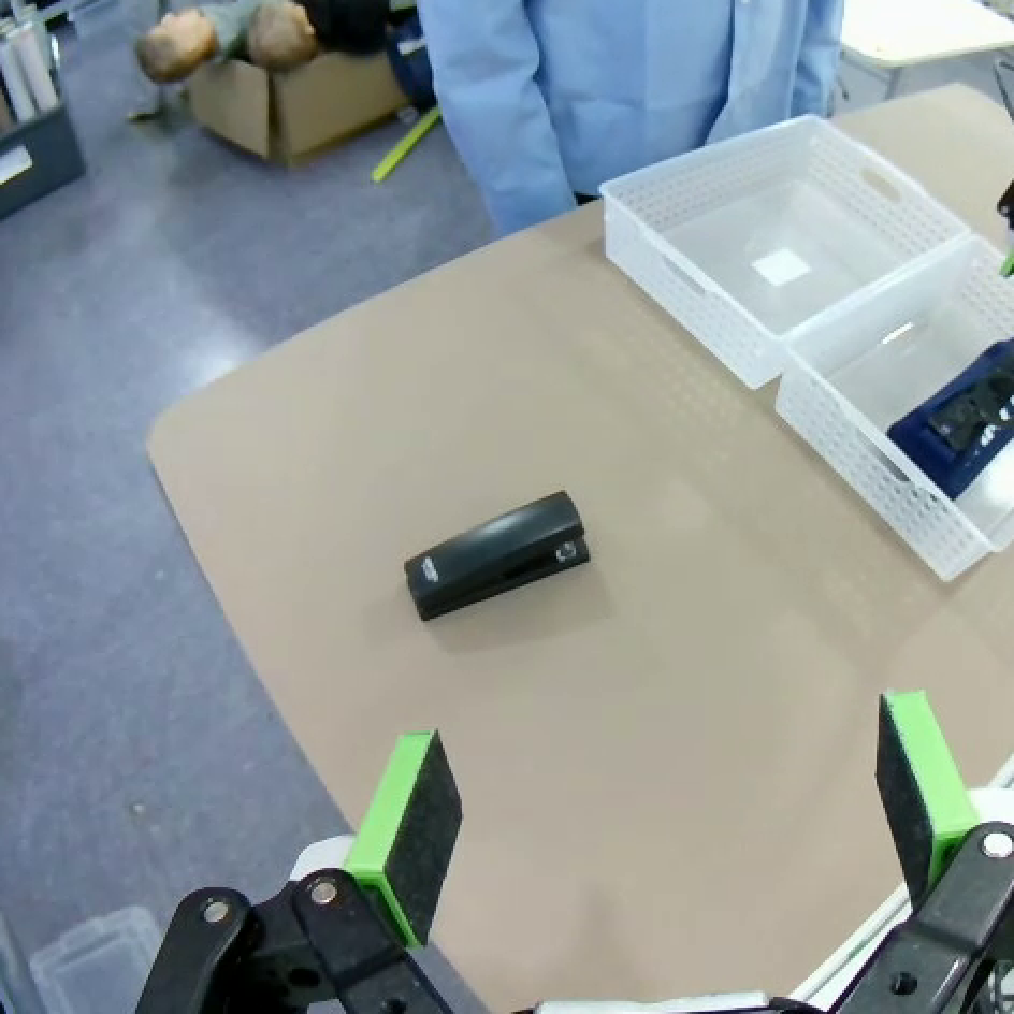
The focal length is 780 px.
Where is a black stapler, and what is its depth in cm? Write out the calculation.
Location: (531, 542)
Opposite edges: (408, 586), (580, 524)
Apparent size = sqrt((580 - 408)**2 + (586 - 524)**2) = 183 px
Physical size ~ 11.4 cm
Distance from the camera = focal length * physical size / apparent size = 780 * 11.4 / 183 = 48.6 cm
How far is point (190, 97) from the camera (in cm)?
205.8
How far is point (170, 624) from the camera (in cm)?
139.0
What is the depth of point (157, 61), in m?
1.676
